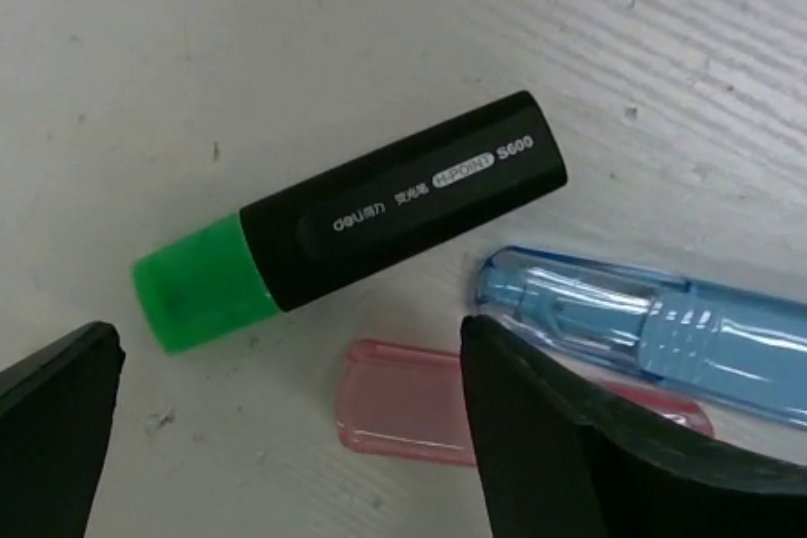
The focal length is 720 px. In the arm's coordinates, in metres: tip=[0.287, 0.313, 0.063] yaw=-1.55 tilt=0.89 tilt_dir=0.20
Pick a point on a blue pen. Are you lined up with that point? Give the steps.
Blue pen: pixel (797, 364)
Going straight down, the gripper lands at: (321, 317)
Gap right in the image ≈ 0.106 m
Gap up in the image ≈ -0.008 m
Image right, in the arm's axes = (cos(yaw), sin(yaw)) = (cos(-1.55), sin(-1.55)) = (0.021, -1.000)
Image up, in the arm's axes = (-sin(yaw), cos(yaw)) = (1.000, 0.021)
Move = gap right · image right + gap up · image up = 0.106 · (0.021, -1.000) + (-0.008) · (1.000, 0.021) = (-0.006, -0.106) m
Goal = tip + move = (0.287, 0.313) + (-0.006, -0.106) = (0.281, 0.207) m
Length of the move = √((-0.006)² + (-0.106)²) = 0.106 m
Lined up (within 0.02 m)? 0.106 ≥ 0.02, so no
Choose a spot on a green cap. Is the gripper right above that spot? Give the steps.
Green cap: pixel (199, 286)
Going straight down, the gripper lands at: (321, 317)
Gap right in the image ≈ -0.026 m
Gap up in the image ≈ 0.009 m
Image right, in the arm's axes = (cos(yaw), sin(yaw)) = (cos(-1.55), sin(-1.55)) = (0.021, -1.000)
Image up, in the arm's axes = (-sin(yaw), cos(yaw)) = (1.000, 0.021)
Move = gap right · image right + gap up · image up = -0.026 · (0.021, -1.000) + 0.009 · (1.000, 0.021) = (0.008, 0.026) m
Goal = tip + move = (0.287, 0.313) + (0.008, 0.026) = (0.295, 0.339) m
Length of the move = √(0.008² + 0.026²) = 0.027 m
Lined up (within 0.02 m)? 0.027 ≥ 0.02, so no
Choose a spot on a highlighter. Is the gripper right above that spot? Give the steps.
Highlighter: pixel (397, 200)
Going straight down, the gripper lands at: (321, 317)
Gap right in the image ≈ 0.021 m
Gap up in the image ≈ 0.029 m
Image right, in the arm's axes = (cos(yaw), sin(yaw)) = (cos(-1.55), sin(-1.55)) = (0.021, -1.000)
Image up, in the arm's axes = (-sin(yaw), cos(yaw)) = (1.000, 0.021)
Move = gap right · image right + gap up · image up = 0.021 · (0.021, -1.000) + 0.029 · (1.000, 0.021) = (0.029, -0.020) m
Goal = tip + move = (0.287, 0.313) + (0.029, -0.020) = (0.316, 0.293) m
Length of the move = √(0.029² + (-0.020)²) = 0.035 m
Lined up (within 0.02 m)? 0.035 ≥ 0.02, so no
